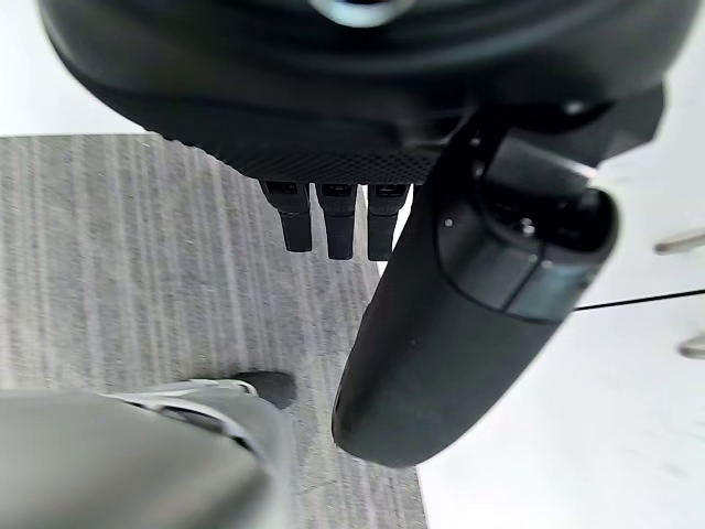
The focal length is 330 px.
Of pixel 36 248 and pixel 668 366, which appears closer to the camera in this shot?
pixel 668 366

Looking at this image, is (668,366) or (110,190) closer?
(668,366)

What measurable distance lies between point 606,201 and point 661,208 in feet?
0.732

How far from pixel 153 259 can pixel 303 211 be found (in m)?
0.540

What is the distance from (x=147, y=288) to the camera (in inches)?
21.56

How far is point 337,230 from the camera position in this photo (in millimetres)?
150

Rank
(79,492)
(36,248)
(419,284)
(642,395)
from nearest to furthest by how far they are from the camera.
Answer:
(419,284)
(79,492)
(642,395)
(36,248)

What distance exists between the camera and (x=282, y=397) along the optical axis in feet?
1.802

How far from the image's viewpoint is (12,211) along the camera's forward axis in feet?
1.685

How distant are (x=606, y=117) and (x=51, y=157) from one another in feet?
2.547

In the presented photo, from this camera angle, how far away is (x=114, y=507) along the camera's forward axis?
0.130 meters

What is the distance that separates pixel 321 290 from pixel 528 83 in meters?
0.604

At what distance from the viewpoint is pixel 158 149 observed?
0.596 m

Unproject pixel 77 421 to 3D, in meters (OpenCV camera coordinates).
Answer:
(-0.133, 0.064, 0.149)

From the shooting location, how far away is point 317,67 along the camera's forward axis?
0.041m

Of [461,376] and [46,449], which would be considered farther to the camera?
[46,449]

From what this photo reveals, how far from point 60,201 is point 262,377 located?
443mm

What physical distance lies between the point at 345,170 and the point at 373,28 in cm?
3.8

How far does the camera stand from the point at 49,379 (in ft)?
1.590

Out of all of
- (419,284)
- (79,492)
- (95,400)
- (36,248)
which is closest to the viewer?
(419,284)

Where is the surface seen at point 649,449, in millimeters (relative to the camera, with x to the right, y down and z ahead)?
(200, 119, 230)

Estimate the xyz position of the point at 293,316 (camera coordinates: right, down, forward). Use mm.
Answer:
(-136, 66, 607)

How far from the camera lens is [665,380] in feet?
0.711
